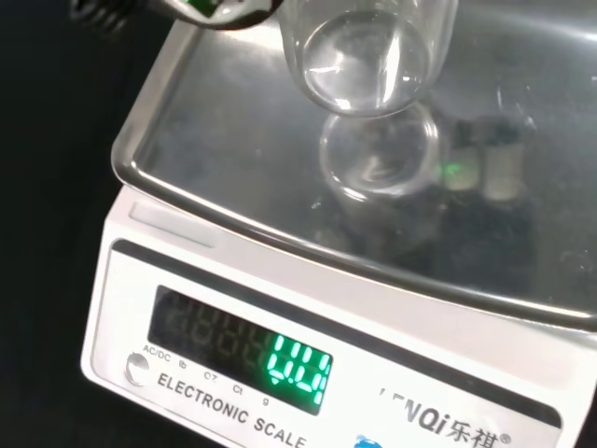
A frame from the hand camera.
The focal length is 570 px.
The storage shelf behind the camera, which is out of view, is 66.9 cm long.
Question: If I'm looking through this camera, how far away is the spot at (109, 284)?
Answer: The camera sees the spot at (109, 284) at a depth of 24.7 cm.

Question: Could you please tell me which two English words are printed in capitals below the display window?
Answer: The words printed there are "ELECTRONIC SCALE".

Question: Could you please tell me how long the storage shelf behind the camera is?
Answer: The storage shelf is 66.9 cm long.

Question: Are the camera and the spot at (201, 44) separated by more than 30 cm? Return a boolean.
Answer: false

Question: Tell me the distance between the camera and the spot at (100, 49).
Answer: Seen from the camera, the spot at (100, 49) lies at a depth of 33.3 cm.

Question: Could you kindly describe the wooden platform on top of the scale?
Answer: The platform is actually shiny metal rather than wood.

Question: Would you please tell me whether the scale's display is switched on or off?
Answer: The display is switched on, with some of its digits lit up.

